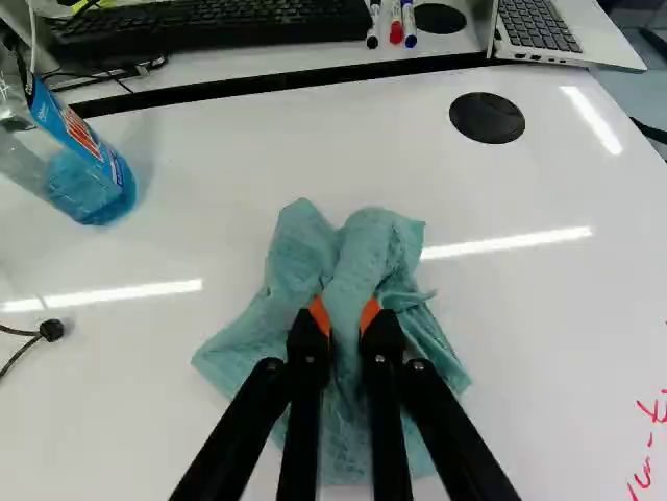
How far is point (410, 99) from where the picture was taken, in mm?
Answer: 313
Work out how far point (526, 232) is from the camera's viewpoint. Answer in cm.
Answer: 24.0
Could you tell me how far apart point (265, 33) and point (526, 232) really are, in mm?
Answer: 412
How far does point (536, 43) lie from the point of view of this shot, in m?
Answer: 0.331
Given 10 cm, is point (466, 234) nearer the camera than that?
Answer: No.
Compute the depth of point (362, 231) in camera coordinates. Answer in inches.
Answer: 6.7
